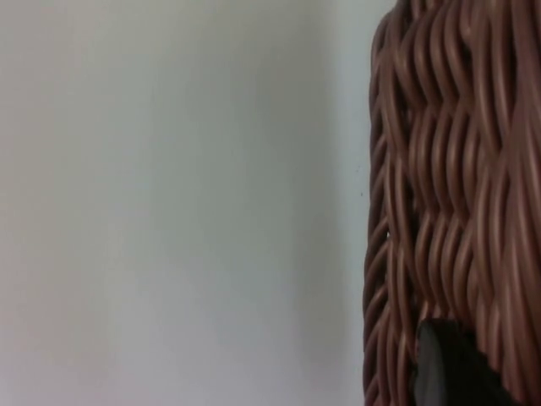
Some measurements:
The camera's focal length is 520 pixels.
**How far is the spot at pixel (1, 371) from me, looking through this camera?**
Close to 24.4 cm.

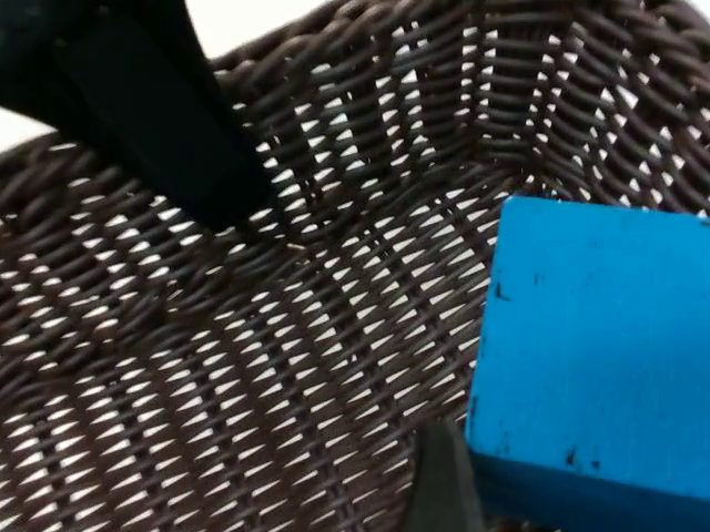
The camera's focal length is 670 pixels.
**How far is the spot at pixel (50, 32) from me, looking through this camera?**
Close to 13.9 cm.

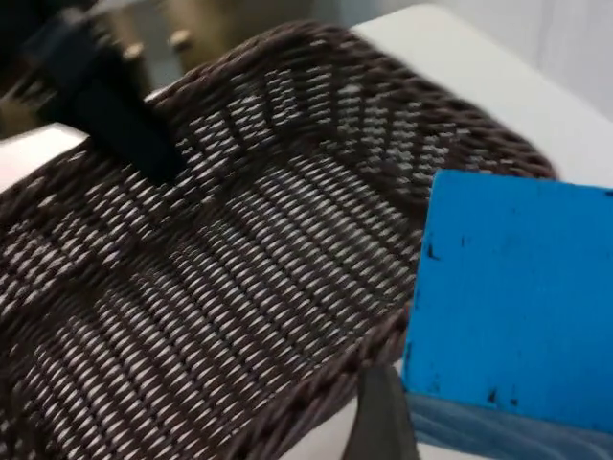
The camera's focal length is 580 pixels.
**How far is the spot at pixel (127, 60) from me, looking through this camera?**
Close to 28.3 cm.

